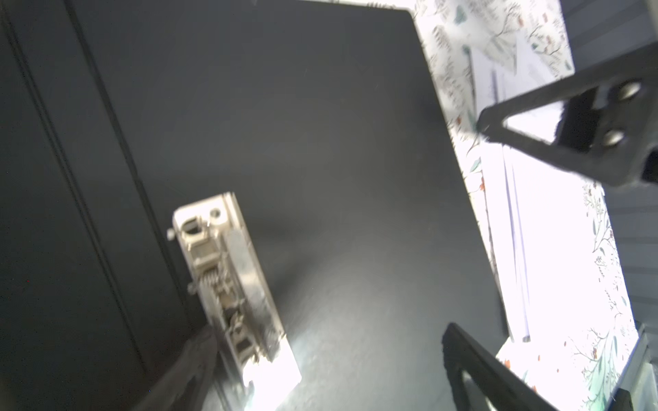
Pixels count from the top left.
What is the Euclidean distance between the spot at pixel (227, 113) and the spot at pixel (572, 189)? [centimeters] Reply in plain English. The spot at pixel (572, 189) lies at a distance from the spot at pixel (227, 113) of about 49.0 cm.
What is the Euclidean distance between the spot at pixel (519, 107) and the spot at pixel (148, 298)? [centimeters] Reply in plain English. The spot at pixel (148, 298) lies at a distance from the spot at pixel (519, 107) of about 22.1 cm.
What is the Euclidean distance between the spot at pixel (467, 262) and the spot at pixel (111, 295)? [centimeters] Reply in plain English. The spot at pixel (111, 295) lies at a distance from the spot at pixel (467, 262) of about 24.3 cm.
So how far away from us is the spot at pixel (148, 298) in this picture? [centimeters] Reply in plain English. The image puts the spot at pixel (148, 298) at a depth of 9.9 cm.
Give the depth of the spot at pixel (111, 295) relative to the camera. [centimeters] Reply in plain English. In camera coordinates, the spot at pixel (111, 295) has a depth of 9.3 cm.
What's the range from the camera to the spot at pixel (519, 107)? [centimeters] Reply in plain English. The depth of the spot at pixel (519, 107) is 14.3 cm.
